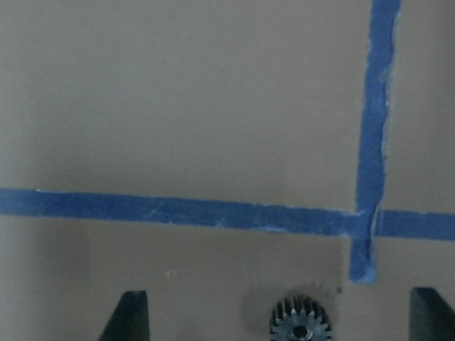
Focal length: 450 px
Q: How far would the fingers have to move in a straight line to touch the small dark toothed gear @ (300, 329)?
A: around 1.6 cm
